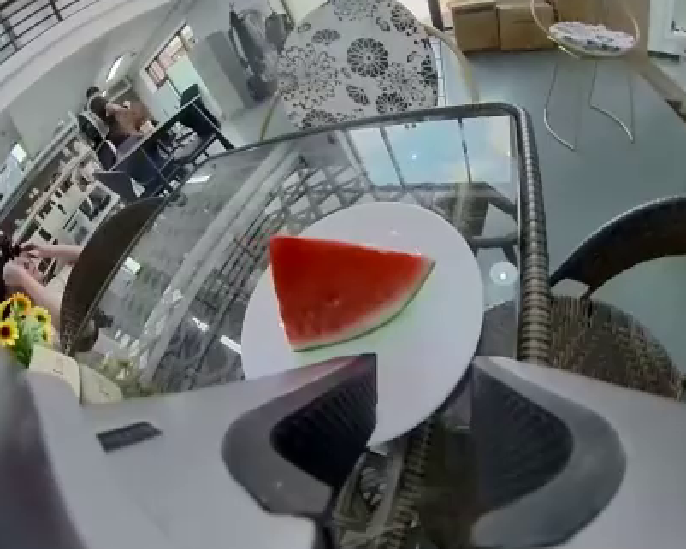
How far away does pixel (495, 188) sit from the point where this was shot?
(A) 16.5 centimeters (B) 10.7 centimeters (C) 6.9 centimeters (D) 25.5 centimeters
A
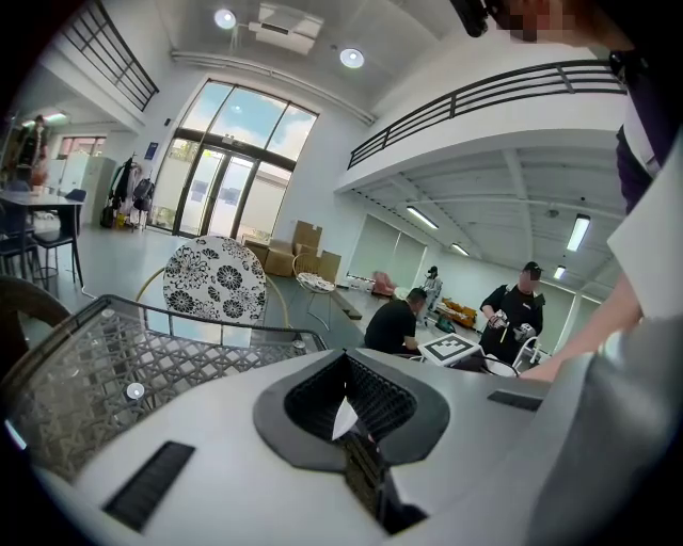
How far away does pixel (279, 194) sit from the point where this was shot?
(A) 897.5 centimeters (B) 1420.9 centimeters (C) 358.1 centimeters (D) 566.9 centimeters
C
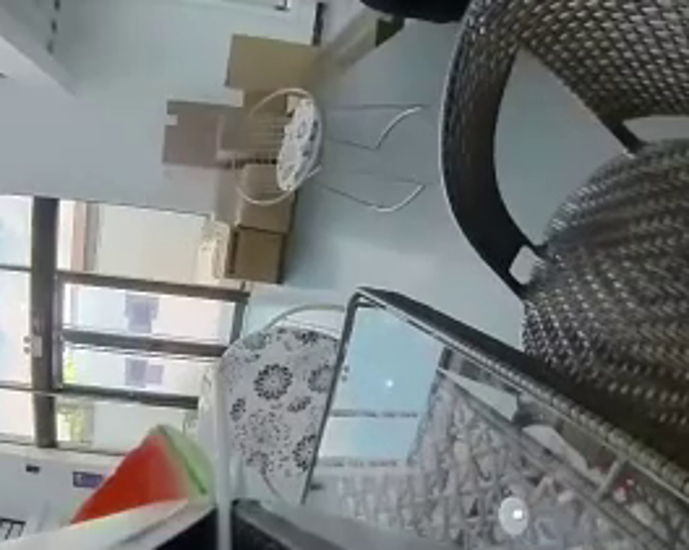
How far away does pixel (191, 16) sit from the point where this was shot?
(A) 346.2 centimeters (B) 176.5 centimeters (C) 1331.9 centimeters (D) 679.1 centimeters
A
